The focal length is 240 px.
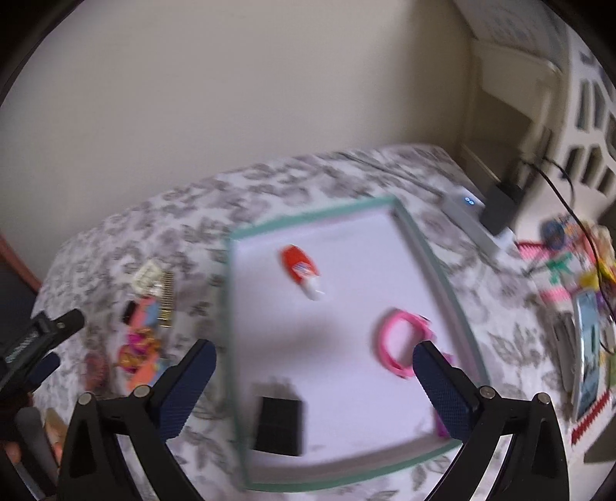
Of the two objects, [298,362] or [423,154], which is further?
[423,154]

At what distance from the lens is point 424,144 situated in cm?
42.3

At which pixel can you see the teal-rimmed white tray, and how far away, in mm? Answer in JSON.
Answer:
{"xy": [308, 215], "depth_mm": 301}

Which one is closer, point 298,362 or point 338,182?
point 298,362

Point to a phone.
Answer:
[589, 350]

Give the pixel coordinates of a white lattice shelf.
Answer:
(577, 96)

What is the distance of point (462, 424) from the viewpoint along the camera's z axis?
57 millimetres

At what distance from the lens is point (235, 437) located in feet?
0.61

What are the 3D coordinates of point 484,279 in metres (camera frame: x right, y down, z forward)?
(0.214, 0.010, 0.240)

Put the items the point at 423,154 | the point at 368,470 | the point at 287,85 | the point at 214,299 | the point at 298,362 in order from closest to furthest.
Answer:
the point at 368,470 < the point at 298,362 < the point at 214,299 < the point at 287,85 < the point at 423,154

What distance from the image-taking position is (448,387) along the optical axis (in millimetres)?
71

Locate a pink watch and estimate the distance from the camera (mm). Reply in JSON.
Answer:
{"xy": [402, 343], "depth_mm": 216}

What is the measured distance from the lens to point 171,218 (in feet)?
1.31

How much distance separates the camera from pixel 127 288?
0.32 metres

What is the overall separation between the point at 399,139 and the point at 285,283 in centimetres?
41.0

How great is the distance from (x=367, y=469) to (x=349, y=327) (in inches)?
5.70

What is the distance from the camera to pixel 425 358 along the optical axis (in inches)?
3.69

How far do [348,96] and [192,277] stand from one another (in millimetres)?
425

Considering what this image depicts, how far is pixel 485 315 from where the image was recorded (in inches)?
8.48

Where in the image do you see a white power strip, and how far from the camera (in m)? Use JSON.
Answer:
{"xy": [473, 220], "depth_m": 0.261}

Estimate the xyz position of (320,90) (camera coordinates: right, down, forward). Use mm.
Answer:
(15, -343, 354)

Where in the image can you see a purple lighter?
(443, 423)

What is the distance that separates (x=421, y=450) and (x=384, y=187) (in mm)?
360
